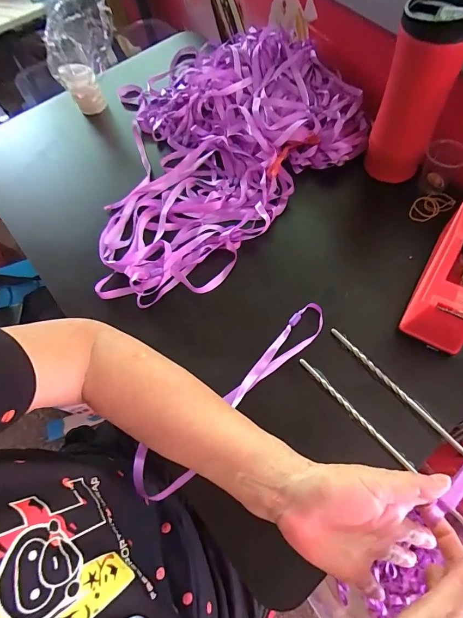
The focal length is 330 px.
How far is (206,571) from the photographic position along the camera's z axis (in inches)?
15.13

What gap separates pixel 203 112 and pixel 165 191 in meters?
0.154

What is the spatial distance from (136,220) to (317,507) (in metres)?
0.401

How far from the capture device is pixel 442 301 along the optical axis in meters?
0.295

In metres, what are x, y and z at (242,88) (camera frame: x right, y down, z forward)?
(0.018, -0.335, 0.503)

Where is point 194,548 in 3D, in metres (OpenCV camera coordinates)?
(-0.042, 0.273, 0.390)

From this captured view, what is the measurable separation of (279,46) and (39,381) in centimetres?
58.0

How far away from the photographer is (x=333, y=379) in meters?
0.347

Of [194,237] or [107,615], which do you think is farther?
[194,237]

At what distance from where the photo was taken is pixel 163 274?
0.418m

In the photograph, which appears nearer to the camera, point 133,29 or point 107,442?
point 107,442

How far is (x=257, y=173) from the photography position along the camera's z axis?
1.513 ft

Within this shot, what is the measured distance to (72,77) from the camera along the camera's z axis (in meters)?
0.559

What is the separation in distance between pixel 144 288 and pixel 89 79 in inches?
16.53

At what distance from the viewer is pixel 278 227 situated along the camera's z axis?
1.524 feet

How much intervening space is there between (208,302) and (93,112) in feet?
1.507

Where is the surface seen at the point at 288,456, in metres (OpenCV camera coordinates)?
(0.046, 0.118, 0.266)

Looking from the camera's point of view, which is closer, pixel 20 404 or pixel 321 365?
pixel 20 404

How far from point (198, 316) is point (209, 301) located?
0.023 meters

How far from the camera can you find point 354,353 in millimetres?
351

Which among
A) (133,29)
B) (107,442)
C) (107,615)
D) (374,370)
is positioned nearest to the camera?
(107,615)

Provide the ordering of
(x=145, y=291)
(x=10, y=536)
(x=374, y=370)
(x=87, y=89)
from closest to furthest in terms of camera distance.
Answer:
(x=10, y=536) → (x=374, y=370) → (x=145, y=291) → (x=87, y=89)

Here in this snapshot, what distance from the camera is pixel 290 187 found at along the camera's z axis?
445mm
